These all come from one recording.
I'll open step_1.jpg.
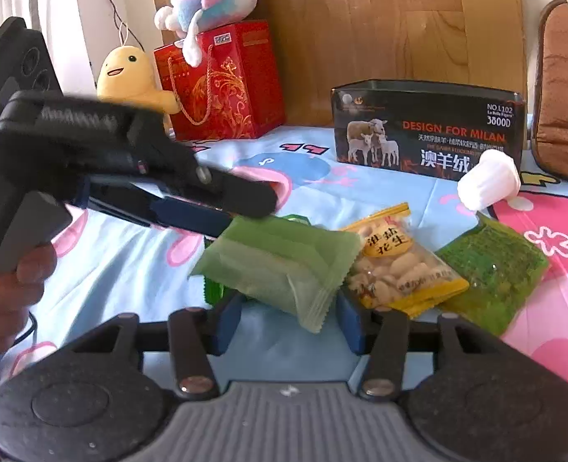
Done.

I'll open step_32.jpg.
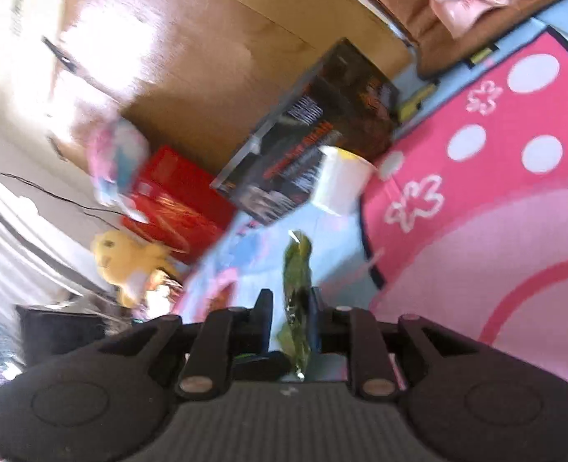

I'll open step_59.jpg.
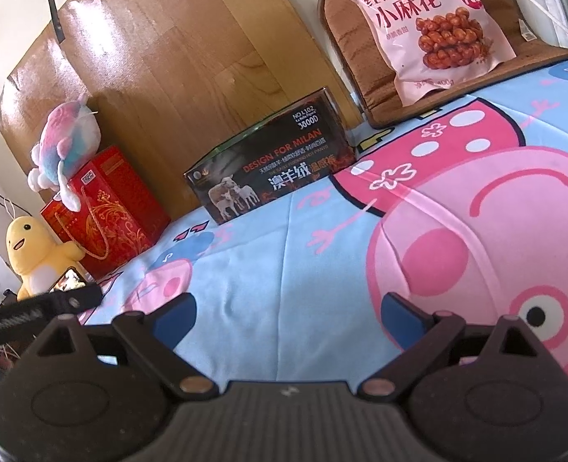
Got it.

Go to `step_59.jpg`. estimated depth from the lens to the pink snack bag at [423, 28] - 30.3 cm
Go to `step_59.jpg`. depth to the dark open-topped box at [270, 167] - 33.9 cm
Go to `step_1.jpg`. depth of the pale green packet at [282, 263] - 14.0 cm
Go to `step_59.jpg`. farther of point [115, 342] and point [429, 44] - Point [429, 44]
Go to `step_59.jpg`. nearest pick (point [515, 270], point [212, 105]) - Point [515, 270]
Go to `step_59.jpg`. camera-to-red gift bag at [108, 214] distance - 48.4 cm
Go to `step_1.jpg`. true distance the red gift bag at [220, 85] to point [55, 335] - 42.0 cm
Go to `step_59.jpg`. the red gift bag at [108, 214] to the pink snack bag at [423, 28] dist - 57.1 cm
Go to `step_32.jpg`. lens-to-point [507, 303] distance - 8.9 cm
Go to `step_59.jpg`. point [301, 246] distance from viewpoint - 24.4 cm
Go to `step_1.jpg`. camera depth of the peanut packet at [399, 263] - 14.9 cm
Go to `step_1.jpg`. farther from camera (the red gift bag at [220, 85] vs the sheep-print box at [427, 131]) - The red gift bag
